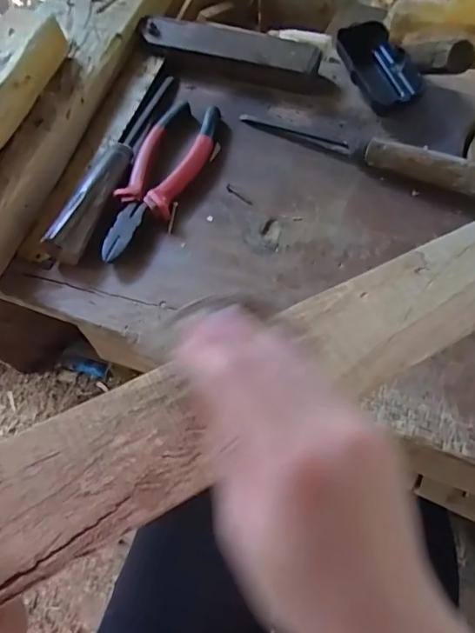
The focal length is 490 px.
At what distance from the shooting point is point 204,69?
0.51 metres

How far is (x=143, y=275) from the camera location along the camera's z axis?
16.63 inches

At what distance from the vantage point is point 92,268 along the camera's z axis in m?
0.43

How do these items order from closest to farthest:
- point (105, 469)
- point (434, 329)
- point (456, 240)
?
point (105, 469)
point (434, 329)
point (456, 240)

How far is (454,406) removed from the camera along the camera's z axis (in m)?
0.36

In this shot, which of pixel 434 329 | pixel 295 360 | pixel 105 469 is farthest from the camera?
pixel 434 329

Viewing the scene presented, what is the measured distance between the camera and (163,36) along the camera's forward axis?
1.674ft

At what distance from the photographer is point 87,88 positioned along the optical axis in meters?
0.47

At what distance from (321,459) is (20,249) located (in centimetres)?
36.0

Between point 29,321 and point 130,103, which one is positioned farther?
point 29,321

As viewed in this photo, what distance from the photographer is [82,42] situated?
0.50 metres

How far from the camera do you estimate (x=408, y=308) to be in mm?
290

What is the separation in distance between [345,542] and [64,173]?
0.41m

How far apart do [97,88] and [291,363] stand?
37.8 cm

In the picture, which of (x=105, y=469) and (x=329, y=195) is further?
(x=329, y=195)

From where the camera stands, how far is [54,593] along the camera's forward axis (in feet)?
3.30

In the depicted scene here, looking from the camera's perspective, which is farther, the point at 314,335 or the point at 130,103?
the point at 130,103

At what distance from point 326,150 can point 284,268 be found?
133 mm

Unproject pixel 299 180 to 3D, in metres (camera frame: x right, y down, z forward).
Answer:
(0.057, -0.125, 0.450)

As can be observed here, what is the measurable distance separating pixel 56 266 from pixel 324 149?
0.884 feet

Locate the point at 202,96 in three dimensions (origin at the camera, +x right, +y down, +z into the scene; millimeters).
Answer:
(-36, -225, 502)

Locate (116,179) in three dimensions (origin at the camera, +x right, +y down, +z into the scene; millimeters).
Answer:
(-110, -124, 444)

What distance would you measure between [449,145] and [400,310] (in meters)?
0.25
